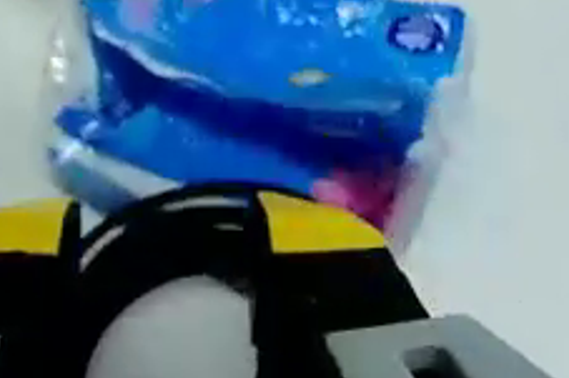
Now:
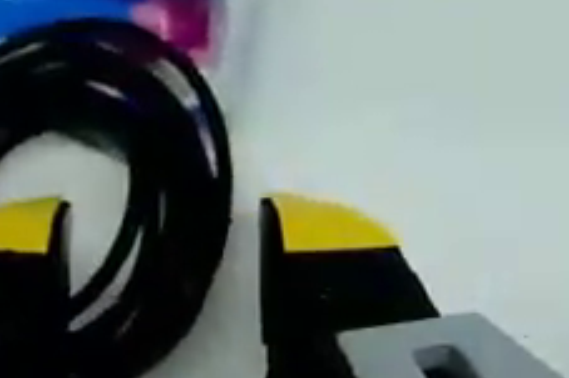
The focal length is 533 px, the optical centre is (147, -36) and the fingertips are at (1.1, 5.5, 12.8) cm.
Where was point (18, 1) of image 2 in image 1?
[195, 146]
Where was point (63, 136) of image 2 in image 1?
[214, 281]
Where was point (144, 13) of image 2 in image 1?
[327, 188]
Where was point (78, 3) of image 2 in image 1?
[260, 165]
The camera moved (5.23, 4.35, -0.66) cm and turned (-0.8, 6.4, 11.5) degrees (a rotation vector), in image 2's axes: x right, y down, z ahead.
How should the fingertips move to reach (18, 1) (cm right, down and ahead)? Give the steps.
Match in image 1: (195, 146)
Lens distortion: small
Corrected for the turn = (195, 146) rotated by (0.8, -6.4, -11.5) degrees = (170, 129)
Disparity in x = 170 - 18 = 152 px
Pixels from centre = 170 - 147 = 23 px
Depth = (focal length * move right - pixels from centre * move ahead) / disparity = (533 * 5.23 - 23 * (-0.66)) / 152 = (2787.59 - (-15.18)) / 152 = 2802.77 / 152 = 18.4 cm
Right of the camera = (x - centre x) * depth / focal length = (18 - 147) * 18.4 / 533 = -4.5 cm
Down from the camera = (y - centre y) * depth / focal length = (1 - (-36)) * 18.4 / 533 = 1.3 cm
From the fingertips = (right, down, depth) - fingertips = (-4.5, 1.3, 18.4) - (1.1, 5.5, 12.8) = (-5.6, -4.2, 5.6) cm
If I closed now, would that point be between the fingertips? no
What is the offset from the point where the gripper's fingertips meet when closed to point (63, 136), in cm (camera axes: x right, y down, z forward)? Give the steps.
Match in image 1: (214, 281)
Lens distortion: too large to triangulate
Depth by eye ≈ 15.9 cm
Right of the camera ≈ -2.6 cm
Down from the camera ≈ 5.4 cm
From the fingertips = (right, down, depth) - fingertips = (-2.6, 5.4, 15.9) - (1.1, 5.5, 12.8) = (-3.7, -0.1, 3.1) cm
If I closed now, would that point be between the fingertips? no
